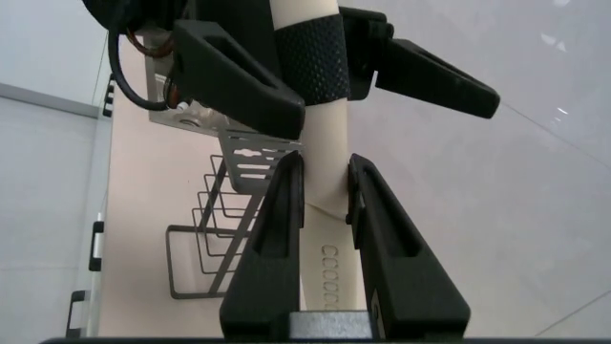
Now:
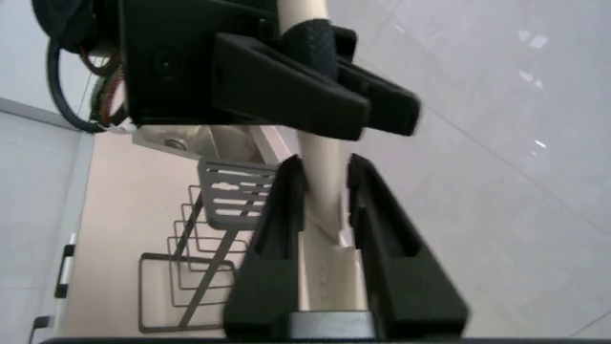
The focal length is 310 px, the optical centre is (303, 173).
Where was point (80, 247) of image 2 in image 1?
[109, 221]
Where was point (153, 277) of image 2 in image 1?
[180, 248]
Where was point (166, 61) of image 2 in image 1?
moved
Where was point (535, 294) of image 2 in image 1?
[565, 254]
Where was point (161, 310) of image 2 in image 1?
[191, 278]
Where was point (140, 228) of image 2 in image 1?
[164, 202]
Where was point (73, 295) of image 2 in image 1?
[106, 269]
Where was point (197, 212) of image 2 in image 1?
[220, 181]
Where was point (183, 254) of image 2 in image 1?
[209, 224]
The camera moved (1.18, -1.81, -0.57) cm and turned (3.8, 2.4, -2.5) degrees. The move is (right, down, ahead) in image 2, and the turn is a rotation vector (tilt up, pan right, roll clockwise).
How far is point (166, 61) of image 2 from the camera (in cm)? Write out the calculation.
In image 1: it moved, so can't triangulate
Depth by eye ≈ 12.1 cm
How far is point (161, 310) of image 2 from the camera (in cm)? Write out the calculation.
In image 1: (191, 278)
Lens distortion: small
Without the rotation = (191, 278) rotated by (-3.8, -2.4, 2.5) degrees = (168, 298)
Shift in y = 298 - 310 = -12 px
Pixels from centre = 298 - 173 = 125 px
Depth = (focal length * move down - pixels from centre * move ahead) / shift = (310 * (-1.81) - 125 * (-0.57)) / (-12) = (-561.1 - (-71.25)) / (-12) = -489.85 / (-12) = 40.8 cm
